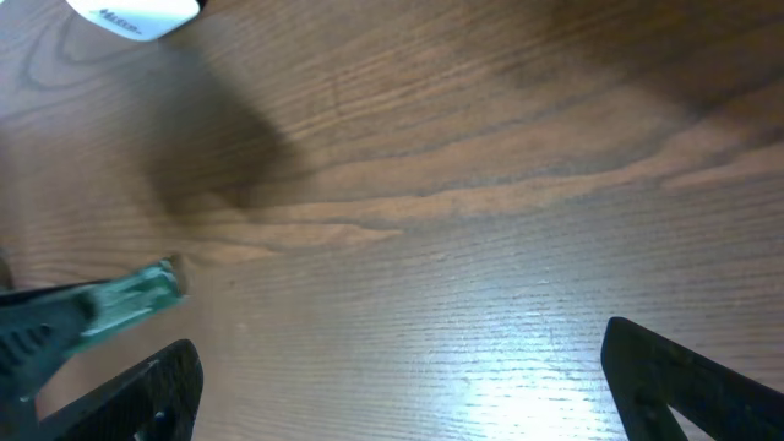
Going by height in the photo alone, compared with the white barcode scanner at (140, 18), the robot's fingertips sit lower.
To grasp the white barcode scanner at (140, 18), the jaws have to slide left.
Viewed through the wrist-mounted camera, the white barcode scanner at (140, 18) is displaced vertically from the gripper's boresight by 3.4 inches up.
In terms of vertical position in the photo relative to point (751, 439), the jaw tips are further up.
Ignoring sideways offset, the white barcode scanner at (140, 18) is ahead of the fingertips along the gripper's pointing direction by 10.9 inches.
